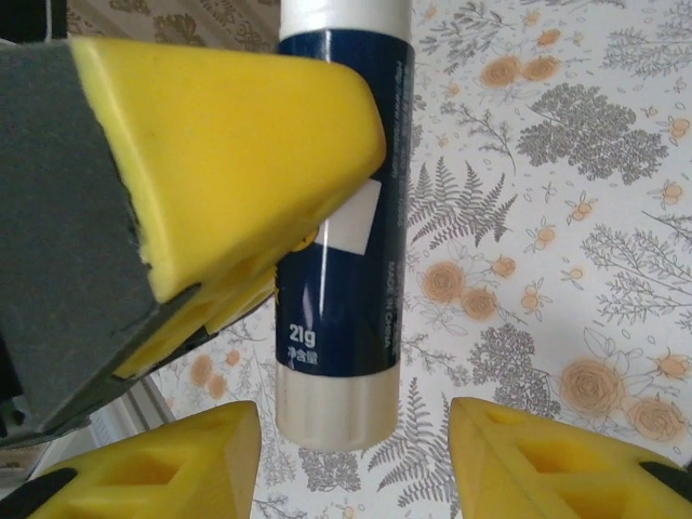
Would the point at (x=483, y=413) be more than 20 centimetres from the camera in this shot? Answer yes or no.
no
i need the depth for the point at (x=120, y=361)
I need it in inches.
approximately 2.4 inches
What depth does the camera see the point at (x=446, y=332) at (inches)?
approximately 15.1 inches
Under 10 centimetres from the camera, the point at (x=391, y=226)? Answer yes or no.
yes
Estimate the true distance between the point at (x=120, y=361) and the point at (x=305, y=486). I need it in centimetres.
approximately 39.6 centimetres
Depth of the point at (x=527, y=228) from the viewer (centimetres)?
approximately 37.6 centimetres
